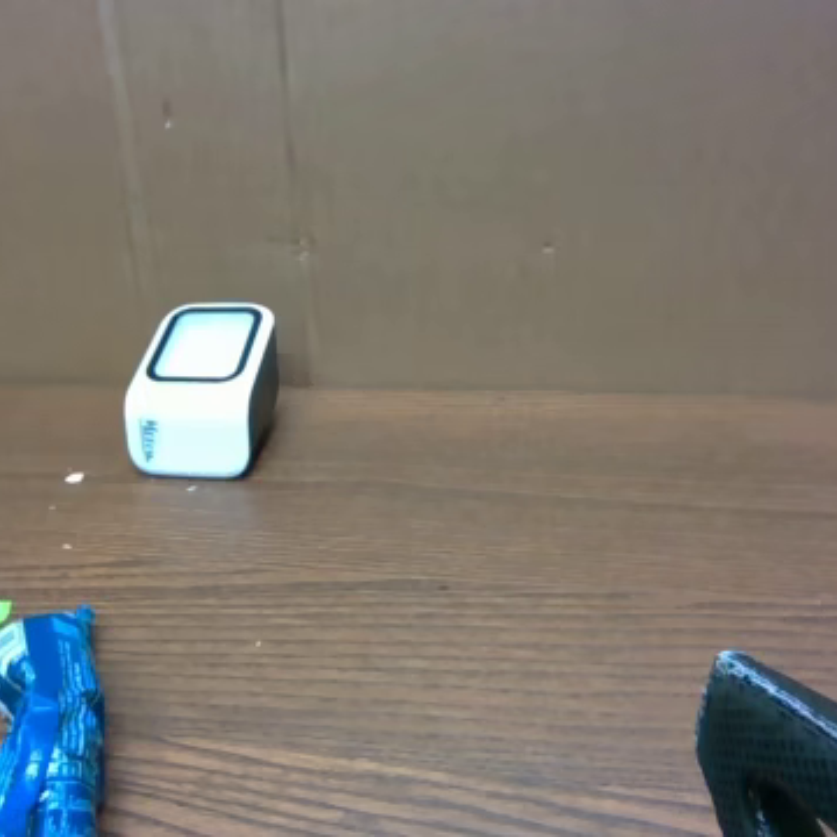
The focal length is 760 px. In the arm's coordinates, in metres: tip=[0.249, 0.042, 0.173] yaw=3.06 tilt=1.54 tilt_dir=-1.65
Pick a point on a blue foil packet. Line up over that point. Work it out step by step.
Blue foil packet: pixel (40, 798)
Spot straight below the gripper: below the picture
Offset right in the picture ≈ -0.107 m
Offset up in the picture ≈ 0.099 m
Picture right, in the arm's axes = (cos(yaw), sin(yaw)) = (cos(3.06), sin(3.06)) = (-0.997, 0.082)
Picture up, in the arm's axes = (-sin(yaw), cos(yaw)) = (-0.082, -0.997)
Move = offset right × picture right + offset up × picture up = -0.107 × (-0.997, 0.082) + 0.099 × (-0.082, -0.997) = (0.099, -0.107) m
Target = tip + move = (0.249, 0.042) + (0.099, -0.107) = (0.348, -0.065) m
Distance to move = √(0.099² + (-0.107)²) = 0.146 m
Lined up to begin with (within 0.02 m)? 0.146 ≥ 0.02, so no
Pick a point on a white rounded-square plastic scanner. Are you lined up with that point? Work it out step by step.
White rounded-square plastic scanner: pixel (205, 384)
Spot straight below the gripper: below the picture
Offset right in the picture ≈ -0.097 m
Offset up in the picture ≈ 0.408 m
Picture right, in the arm's axes = (cos(yaw), sin(yaw)) = (cos(3.06), sin(3.06)) = (-0.997, 0.082)
Picture up, in the arm's axes = (-sin(yaw), cos(yaw)) = (-0.082, -0.997)
Move = offset right × picture right + offset up × picture up = -0.097 × (-0.997, 0.082) + 0.408 × (-0.082, -0.997) = (0.063, -0.415) m
Target = tip + move = (0.249, 0.042) + (0.063, -0.415) = (0.312, -0.373) m
Distance to move = √(0.063² + (-0.415)²) = 0.420 m
Lined up (within 0.02 m)? 0.420 ≥ 0.02, so no
